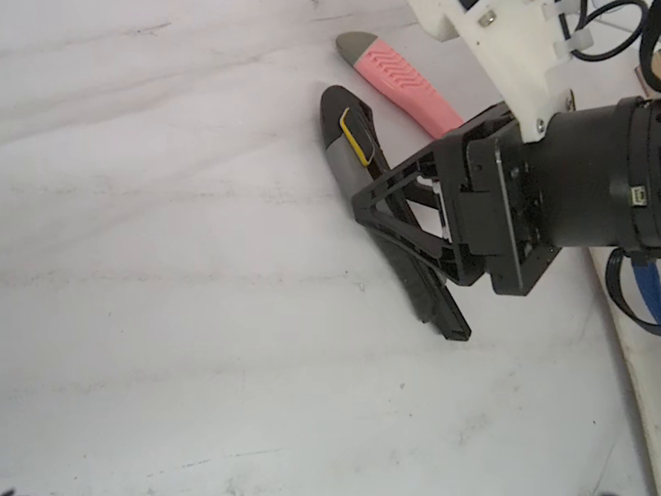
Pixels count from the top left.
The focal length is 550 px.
If I'm looking through this camera, how far away is the surface at (533, 38)?
22.5 centimetres
If I'm looking through this camera, how far away is the surface at (517, 152)?
22.7 centimetres
If I'm looking through this camera, how far away is the surface at (102, 39)?
28.4 centimetres
If I'm looking through this camera, how far away is the surface at (607, 393)?
36.0 centimetres
If I'm looking through this camera, how far away is the surface at (230, 39)?
32.7 centimetres
